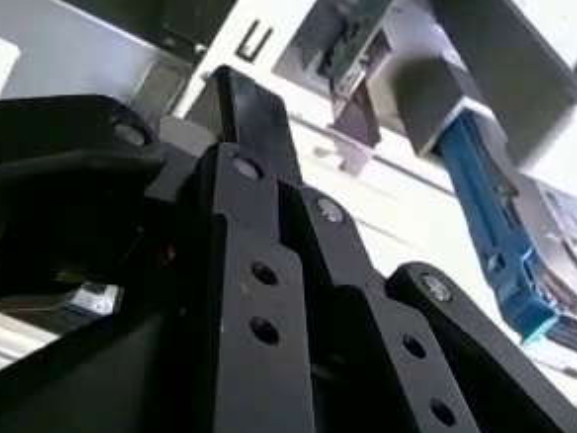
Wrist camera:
Prompt: please estimate depth for the spot at pixel (202, 352)
(in centimeters) Leave out the unit.
Response: 7.7

Prompt: I'm wondering how far the spot at pixel (228, 289) is from the spot at pixel (202, 352). (in centimeters) Leave out the unit.
Response: 1.1

Prompt: the depth at the spot at pixel (58, 275) (centimeters)? Leave out the unit.
Response: 10.6

Prompt: Give me the range from the camera to the spot at pixel (443, 18). (in centimeters) Leave out the unit.
Response: 36.6

